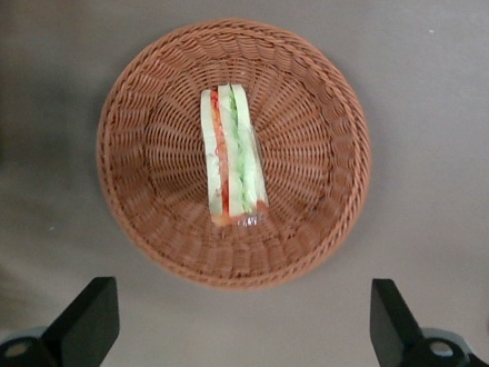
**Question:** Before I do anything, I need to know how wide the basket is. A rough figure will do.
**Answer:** 293 mm

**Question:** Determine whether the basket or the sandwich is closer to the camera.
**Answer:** the sandwich

